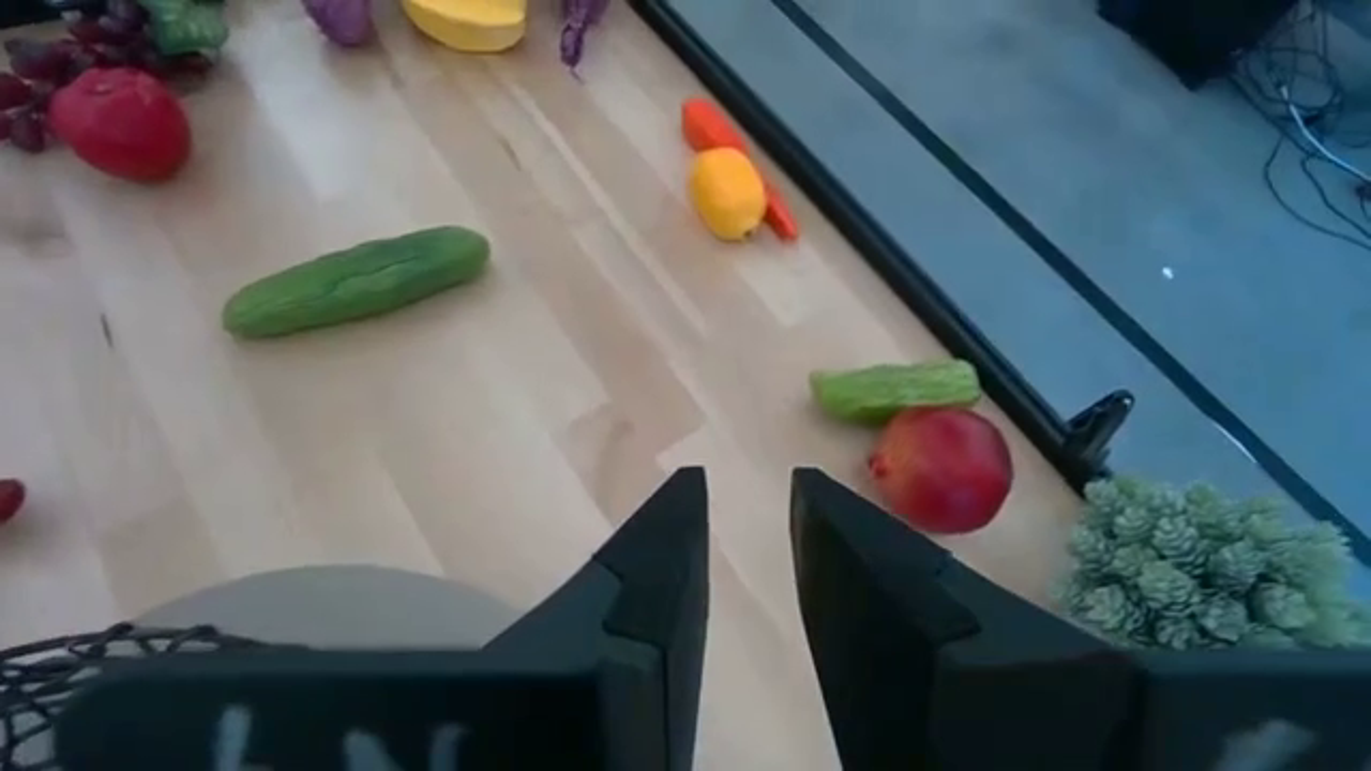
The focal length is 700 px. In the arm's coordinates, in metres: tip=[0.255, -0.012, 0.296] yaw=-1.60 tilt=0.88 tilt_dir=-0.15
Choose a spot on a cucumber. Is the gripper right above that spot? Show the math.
Cucumber: pixel (358, 281)
Going straight down, the gripper lands at: (623, 688)
Offset right in the picture: about -0.178 m
Offset up in the picture: about 0.227 m
Picture right, in the arm's axes = (cos(yaw), sin(yaw)) = (cos(-1.60), sin(-1.60)) = (-0.029, -1.000)
Picture up, in the arm's axes = (-sin(yaw), cos(yaw)) = (1.000, -0.029)
Move = offset right * picture right + offset up * picture up = -0.178 * (-0.029, -1.000) + 0.227 * (1.000, -0.029) = (0.232, 0.171) m
New position = tip + move = (0.255, -0.012) + (0.232, 0.171) = (0.487, 0.159) m
Distance to move = sqrt(0.232^2 + 0.171^2) = 0.288 m
Lined up (within 0.02 m)? 0.288 >= 0.02, so no
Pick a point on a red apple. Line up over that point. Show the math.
Red apple: pixel (939, 463)
Going straight down, the gripper lands at: (623, 688)
Offset right in the picture: about 0.175 m
Offset up in the picture: about 0.116 m
Picture right, in the arm's axes = (cos(yaw), sin(yaw)) = (cos(-1.60), sin(-1.60)) = (-0.029, -1.000)
Picture up, in the arm's axes = (-sin(yaw), cos(yaw)) = (1.000, -0.029)
Move = offset right * picture right + offset up * picture up = 0.175 * (-0.029, -1.000) + 0.116 * (1.000, -0.029) = (0.111, -0.178) m
New position = tip + move = (0.255, -0.012) + (0.111, -0.178) = (0.366, -0.190) m
Distance to move = sqrt(0.111^2 + (-0.178)^2) = 0.210 m
Lined up before the move (within 0.02 m)? 0.210 >= 0.02, so no
